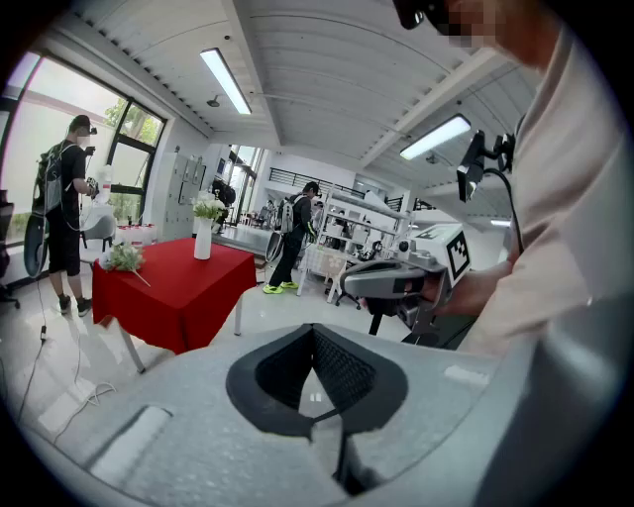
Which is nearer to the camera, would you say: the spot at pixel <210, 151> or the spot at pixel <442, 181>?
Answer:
The spot at pixel <442, 181> is in front.
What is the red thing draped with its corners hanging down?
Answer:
A tablecloth.
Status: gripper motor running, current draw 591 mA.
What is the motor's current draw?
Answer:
The motor's current draw is 591 mA.
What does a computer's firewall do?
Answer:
A firewall filters network traffic to block unwanted connections.
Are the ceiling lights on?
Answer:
Yes, the ceiling lights are on.
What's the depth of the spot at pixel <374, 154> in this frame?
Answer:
Roughly 2.46 m.
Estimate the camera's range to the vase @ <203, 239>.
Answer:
It's roughly 0.74 m from the lens.
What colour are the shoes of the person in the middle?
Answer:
Bright yellow-green.
